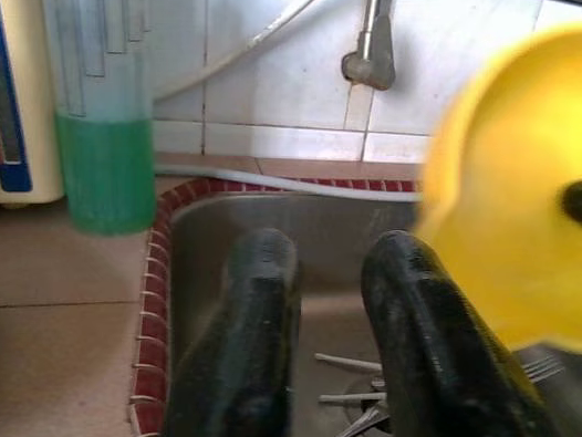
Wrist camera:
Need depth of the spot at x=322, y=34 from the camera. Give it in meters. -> 0.457 meters or so.
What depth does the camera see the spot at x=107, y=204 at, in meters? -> Roughly 0.297 meters.
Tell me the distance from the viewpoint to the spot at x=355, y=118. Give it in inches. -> The spot at x=355, y=118 sits about 19.9 inches away.
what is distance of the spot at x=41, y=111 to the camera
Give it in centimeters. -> Depth: 27.2 centimeters.
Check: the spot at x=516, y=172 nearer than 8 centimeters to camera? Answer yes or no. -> no
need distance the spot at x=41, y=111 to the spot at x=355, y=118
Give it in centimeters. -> Roughly 32.7 centimeters in a straight line.
